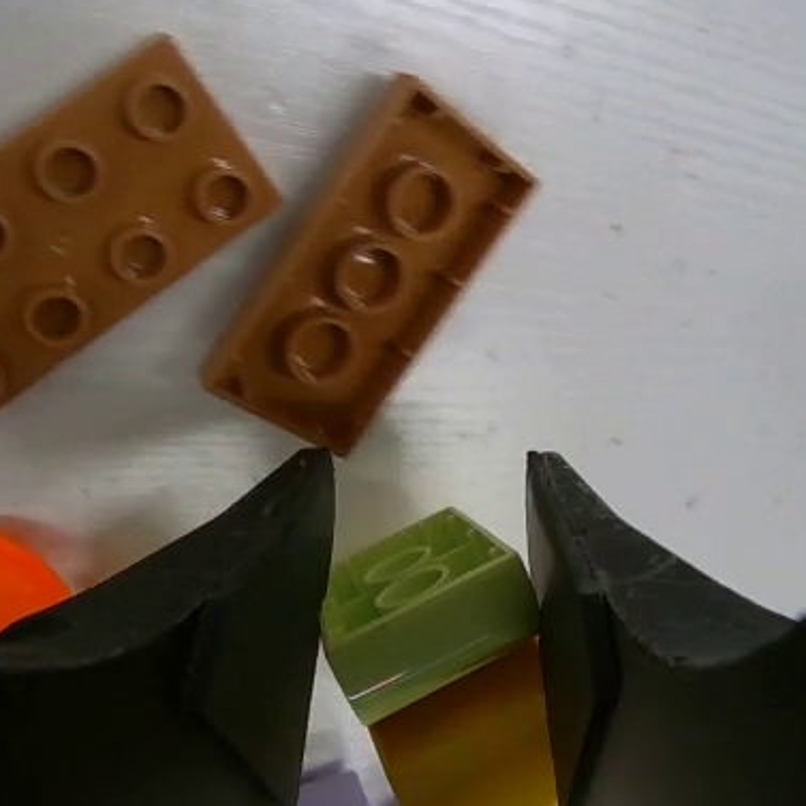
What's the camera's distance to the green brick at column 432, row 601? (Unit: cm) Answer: 12.4 cm.
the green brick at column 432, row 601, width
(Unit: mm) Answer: 32 mm.
